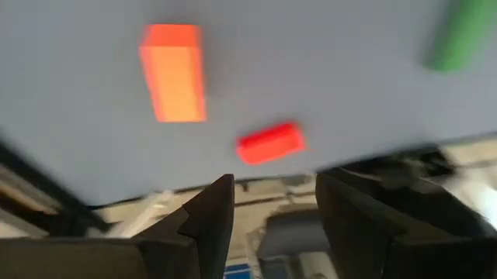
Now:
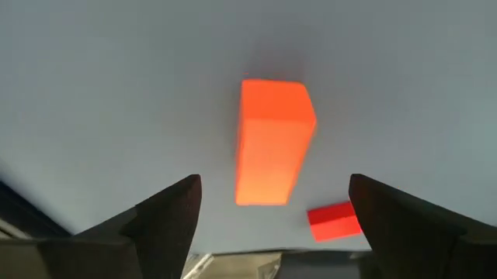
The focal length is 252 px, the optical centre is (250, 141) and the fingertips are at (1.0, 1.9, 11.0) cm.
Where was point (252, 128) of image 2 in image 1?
[151, 53]
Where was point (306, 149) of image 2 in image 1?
[197, 67]
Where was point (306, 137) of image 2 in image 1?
[195, 57]
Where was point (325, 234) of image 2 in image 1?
[258, 157]
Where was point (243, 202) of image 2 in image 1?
[164, 120]
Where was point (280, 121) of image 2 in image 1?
[170, 46]
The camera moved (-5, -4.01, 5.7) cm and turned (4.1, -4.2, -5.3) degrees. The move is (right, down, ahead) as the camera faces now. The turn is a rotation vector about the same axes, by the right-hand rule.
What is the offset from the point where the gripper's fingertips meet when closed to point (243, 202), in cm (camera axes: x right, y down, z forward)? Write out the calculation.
Match in image 1: (164, 120)
Lens distortion: small
Without the rotation = (164, 120) rotated by (-4.1, 4.2, 5.3) degrees = (186, 132)
Parallax in y = 132 - 202 = -70 px
Pixels from centre = 132 - 141 = -9 px
Depth = (focal length * move down - pixels from centre * move ahead) / parallax = (252 * (-4.01) - (-9) * 5.7) / (-70) = (-1010.52 - (-51.3)) / (-70) = -959.22 / (-70) = 13.7 cm
Right of the camera = (x - centre x) * depth / focal length = (243 - 250) * 13.7 / 252 = -0.4 cm
Down from the camera = (y - centre y) * depth / focal length = (202 - 141) * 13.7 / 252 = 3.3 cm
Offset = (right, down, depth) - fingertips = (-0.4, 3.3, 13.7) - (1.0, 1.9, 11.0) = (-1.4, 1.4, 2.7) cm
Would the fingertips close on that exact spot? no
